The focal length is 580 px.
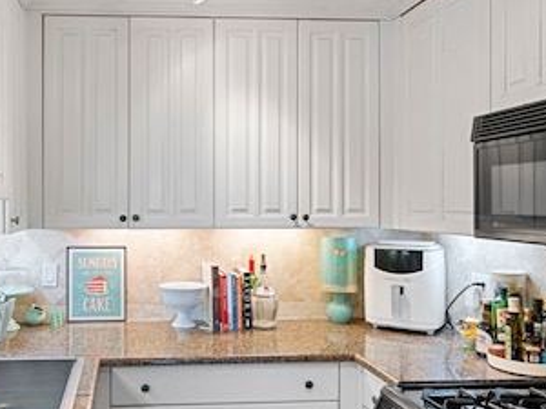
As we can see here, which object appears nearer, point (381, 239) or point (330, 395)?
point (330, 395)

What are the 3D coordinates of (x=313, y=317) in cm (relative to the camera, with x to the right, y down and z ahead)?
(19, 58, 314)

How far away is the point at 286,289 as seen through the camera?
10.2 ft

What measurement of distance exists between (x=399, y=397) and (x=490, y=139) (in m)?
0.87

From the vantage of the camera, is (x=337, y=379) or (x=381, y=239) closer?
(x=337, y=379)

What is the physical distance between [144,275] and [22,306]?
634 millimetres

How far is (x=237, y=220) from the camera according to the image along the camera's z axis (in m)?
2.80

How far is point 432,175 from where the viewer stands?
261 cm

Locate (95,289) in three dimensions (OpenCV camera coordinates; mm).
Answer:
(-894, 434, 2830)

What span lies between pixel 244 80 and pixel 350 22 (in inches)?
23.4

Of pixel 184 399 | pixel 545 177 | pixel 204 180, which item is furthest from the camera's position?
pixel 204 180

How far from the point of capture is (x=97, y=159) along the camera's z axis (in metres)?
2.62

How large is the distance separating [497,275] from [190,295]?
50.1 inches

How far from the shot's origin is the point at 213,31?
2754 millimetres

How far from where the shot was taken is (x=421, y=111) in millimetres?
2720

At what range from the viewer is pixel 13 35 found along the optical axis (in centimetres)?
222

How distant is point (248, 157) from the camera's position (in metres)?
2.81

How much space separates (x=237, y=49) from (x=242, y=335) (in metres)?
1.35

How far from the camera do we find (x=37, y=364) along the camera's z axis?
6.83 feet

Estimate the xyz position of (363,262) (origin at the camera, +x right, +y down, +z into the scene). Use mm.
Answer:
(446, 303, 3215)

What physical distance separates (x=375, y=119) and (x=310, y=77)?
0.38 m

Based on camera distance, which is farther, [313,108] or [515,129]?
[313,108]

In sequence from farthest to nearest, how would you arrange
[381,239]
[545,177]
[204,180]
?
[381,239] > [204,180] > [545,177]
